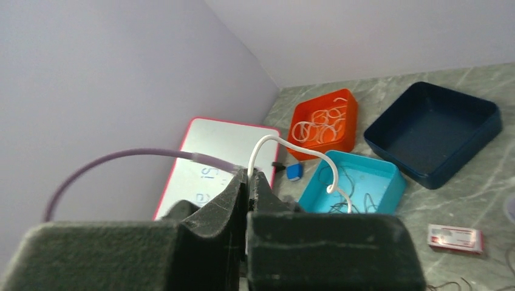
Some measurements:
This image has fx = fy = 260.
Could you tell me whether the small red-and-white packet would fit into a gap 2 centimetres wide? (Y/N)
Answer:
N
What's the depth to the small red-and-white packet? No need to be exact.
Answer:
42 centimetres
